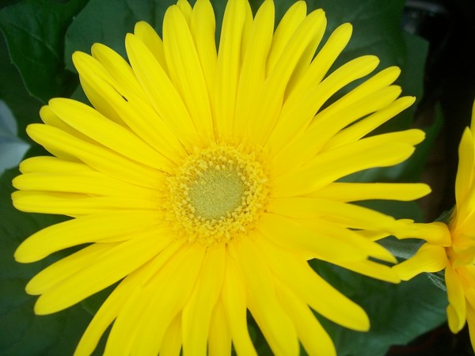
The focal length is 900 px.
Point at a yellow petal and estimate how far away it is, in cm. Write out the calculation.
Pixel: (81, 184)
Edge pixels: (13, 179), (157, 192)
Apparent size = √((157 − 13)² + (192 − 179)²) = 145 px
Physical size ≈ 3.0 cm
Depth = focal length × physical size / apparent size = 900 × 3.0 / 145 = 18.6 cm
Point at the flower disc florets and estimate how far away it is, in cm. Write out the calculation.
Pixel: (217, 194)
Edge pixels: (175, 227), (258, 160)
Apparent size = √((258 − 175)² + (227 − 160)²) = 107 px
Physical size ≈ 2.5 cm
Depth = focal length × physical size / apparent size = 900 × 2.5 / 107 = 21.0 cm
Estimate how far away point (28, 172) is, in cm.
18.6
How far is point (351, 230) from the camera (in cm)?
17.1
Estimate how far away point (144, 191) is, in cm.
20.1
